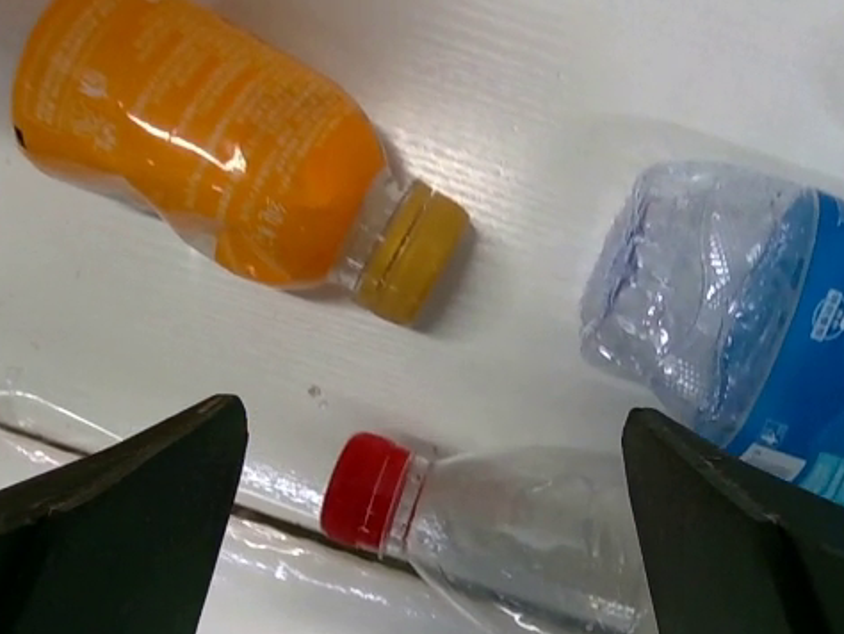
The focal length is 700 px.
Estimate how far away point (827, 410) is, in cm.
18.0
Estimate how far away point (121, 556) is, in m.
0.099
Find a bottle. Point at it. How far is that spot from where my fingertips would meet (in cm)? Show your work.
Where the fingertips would meet: pixel (429, 423), depth ≈ 14.9 cm
Bottle: pixel (146, 98), depth ≈ 17.1 cm
Forward = object depth - fingertip depth = 17.1 - 14.9 = 2.2 cm
Right of the fingertips ≈ -7.0 cm
Down from the fingertips ≈ -7.7 cm
Total distance = √(forward² + right² + down²) = √(2.2² + (-7.0)² + (-7.7)²) = 10.6 cm
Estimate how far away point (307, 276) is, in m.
0.193
